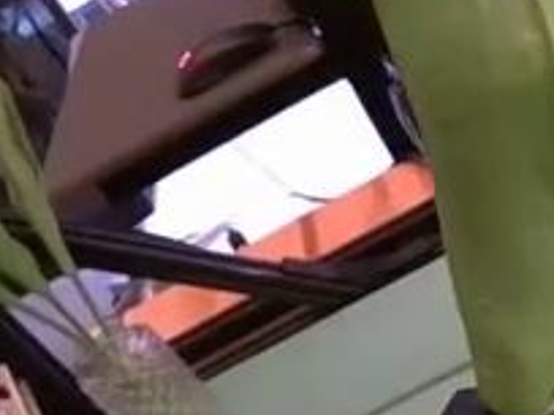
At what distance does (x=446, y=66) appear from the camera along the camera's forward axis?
0.296 feet

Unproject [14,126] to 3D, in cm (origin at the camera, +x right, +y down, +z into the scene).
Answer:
(-13.4, -4.1, 50.5)

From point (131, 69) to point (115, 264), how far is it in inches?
25.33

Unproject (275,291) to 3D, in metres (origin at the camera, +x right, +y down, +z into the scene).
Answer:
(0.002, 0.061, 0.642)

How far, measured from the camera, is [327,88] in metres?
1.00

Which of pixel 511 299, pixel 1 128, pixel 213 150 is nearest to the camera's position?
pixel 511 299

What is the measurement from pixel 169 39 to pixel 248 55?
215mm

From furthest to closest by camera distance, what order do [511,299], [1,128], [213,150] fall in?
1. [213,150]
2. [1,128]
3. [511,299]

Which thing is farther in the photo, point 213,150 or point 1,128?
point 213,150

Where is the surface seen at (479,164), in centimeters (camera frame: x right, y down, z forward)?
(2.1, -0.5, 9.1)

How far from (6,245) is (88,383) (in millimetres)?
111

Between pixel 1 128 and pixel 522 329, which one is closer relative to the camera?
pixel 522 329

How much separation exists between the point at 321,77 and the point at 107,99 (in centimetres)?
31.5

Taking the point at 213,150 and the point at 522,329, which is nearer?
the point at 522,329

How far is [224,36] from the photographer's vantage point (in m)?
1.02

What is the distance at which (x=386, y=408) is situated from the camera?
54.7cm

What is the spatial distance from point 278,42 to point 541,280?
93.6cm

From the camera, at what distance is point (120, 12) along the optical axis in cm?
145.5

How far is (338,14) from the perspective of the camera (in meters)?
0.96

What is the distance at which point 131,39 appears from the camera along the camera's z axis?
130.6 centimetres

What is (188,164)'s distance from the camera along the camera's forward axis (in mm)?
1023

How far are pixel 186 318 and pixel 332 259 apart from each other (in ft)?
0.44

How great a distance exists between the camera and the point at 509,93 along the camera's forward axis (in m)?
0.09
